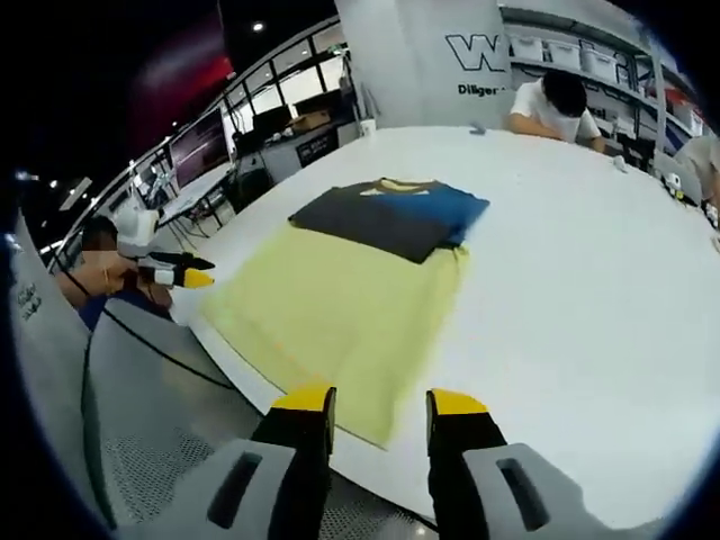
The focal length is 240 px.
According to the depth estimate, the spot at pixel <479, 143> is 64.4cm from the camera.
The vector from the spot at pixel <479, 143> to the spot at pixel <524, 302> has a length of 67.3cm.
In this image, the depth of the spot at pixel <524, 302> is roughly 22.1cm.
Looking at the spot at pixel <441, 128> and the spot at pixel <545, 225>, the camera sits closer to the spot at pixel <545, 225>.
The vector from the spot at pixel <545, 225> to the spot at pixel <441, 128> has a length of 84.4cm.
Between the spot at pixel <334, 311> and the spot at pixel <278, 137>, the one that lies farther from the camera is the spot at pixel <278, 137>.
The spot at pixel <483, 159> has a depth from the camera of 53.1cm.
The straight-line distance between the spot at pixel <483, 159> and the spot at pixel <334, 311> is 56.2cm.
